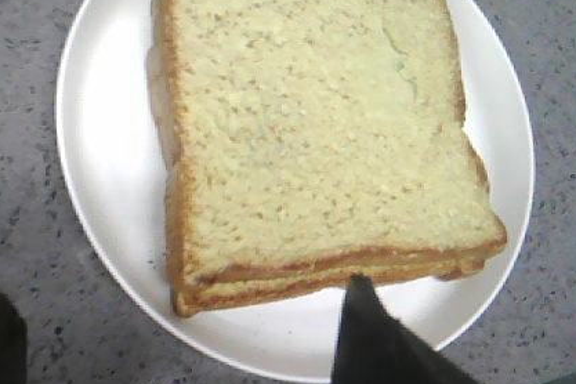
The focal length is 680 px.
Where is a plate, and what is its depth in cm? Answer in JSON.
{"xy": [108, 142], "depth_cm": 24.3}
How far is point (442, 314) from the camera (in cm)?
24.7
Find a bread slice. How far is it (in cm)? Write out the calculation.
Pixel: (308, 101)
Edge pixels: (153, 110), (458, 66)
Apparent span = sqrt((458 - 153)^2 + (110 - 66)^2) = 308 px
True span ≈ 11.0 cm
Depth = focal length * true span / apparent span = 680 * 11.0 / 308 = 24.3 cm
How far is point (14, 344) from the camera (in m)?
0.109
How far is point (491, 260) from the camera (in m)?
0.256
